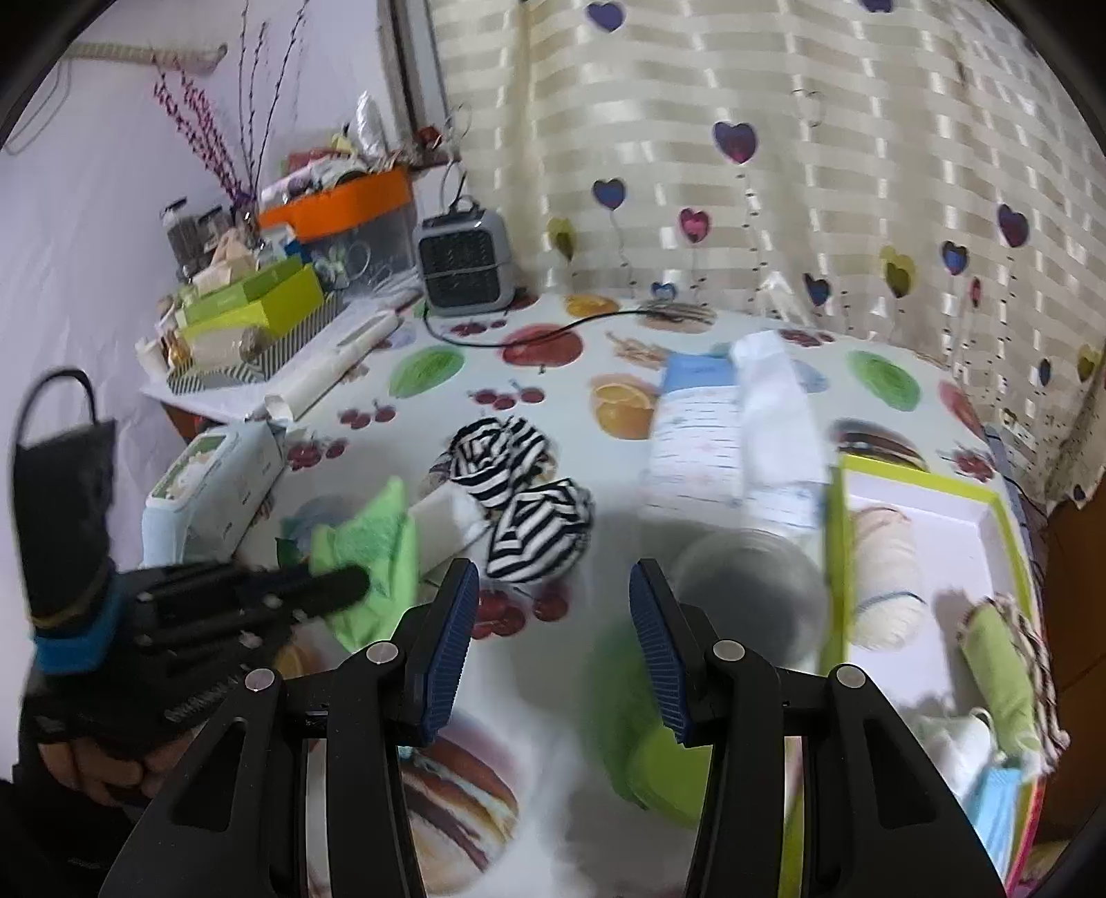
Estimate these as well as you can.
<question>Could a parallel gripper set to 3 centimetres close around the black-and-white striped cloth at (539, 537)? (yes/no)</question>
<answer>No.</answer>
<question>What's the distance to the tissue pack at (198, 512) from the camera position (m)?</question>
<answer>I'd estimate 0.229 metres.</answer>
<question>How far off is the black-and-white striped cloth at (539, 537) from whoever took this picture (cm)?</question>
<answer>It's roughly 22.0 centimetres from the lens.</answer>
